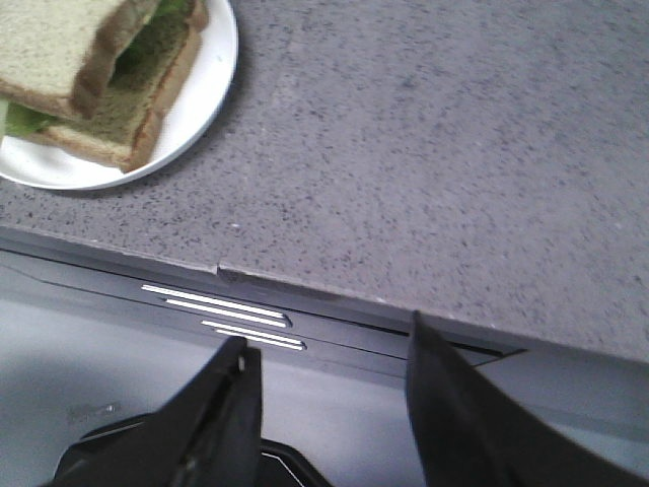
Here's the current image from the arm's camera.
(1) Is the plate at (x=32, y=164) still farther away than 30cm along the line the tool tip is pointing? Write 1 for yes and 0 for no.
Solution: 0
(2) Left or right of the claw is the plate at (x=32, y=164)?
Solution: left
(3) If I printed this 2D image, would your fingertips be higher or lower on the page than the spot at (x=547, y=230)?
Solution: lower
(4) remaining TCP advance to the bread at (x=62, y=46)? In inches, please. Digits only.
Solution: 6.8
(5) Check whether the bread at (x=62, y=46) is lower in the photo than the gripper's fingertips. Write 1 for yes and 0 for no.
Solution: 0
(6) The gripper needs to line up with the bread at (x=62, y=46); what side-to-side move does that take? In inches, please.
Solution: 5.3 left
